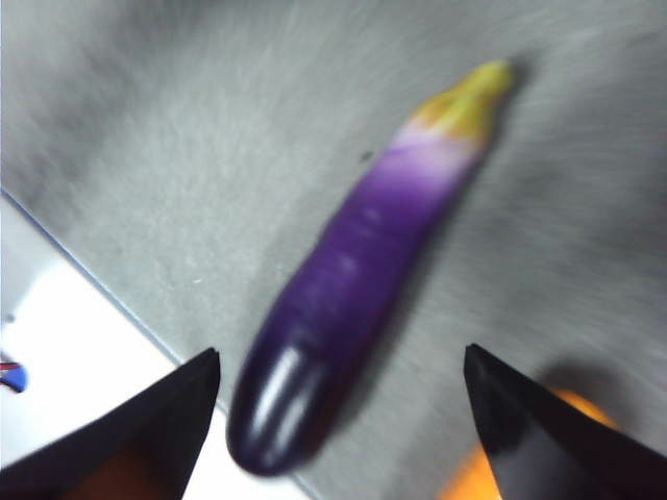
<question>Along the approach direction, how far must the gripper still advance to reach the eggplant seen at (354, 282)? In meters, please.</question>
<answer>0.064</answer>
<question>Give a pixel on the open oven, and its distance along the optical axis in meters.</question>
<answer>not visible</answer>
